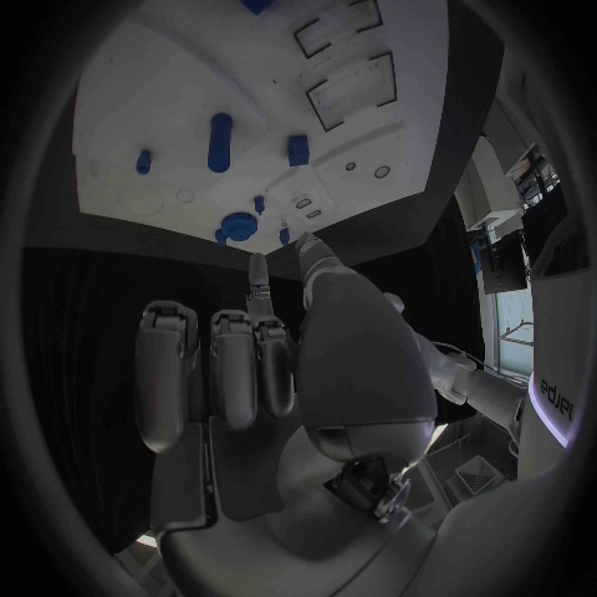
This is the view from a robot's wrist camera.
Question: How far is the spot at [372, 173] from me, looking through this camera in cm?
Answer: 19.2

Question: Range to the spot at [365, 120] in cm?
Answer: 12.3

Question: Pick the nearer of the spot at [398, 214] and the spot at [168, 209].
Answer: spot at [168, 209]

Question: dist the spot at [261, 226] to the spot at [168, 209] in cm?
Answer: 16.6

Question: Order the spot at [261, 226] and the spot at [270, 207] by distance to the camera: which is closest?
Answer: spot at [270, 207]

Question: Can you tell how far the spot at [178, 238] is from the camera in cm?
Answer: 26.3

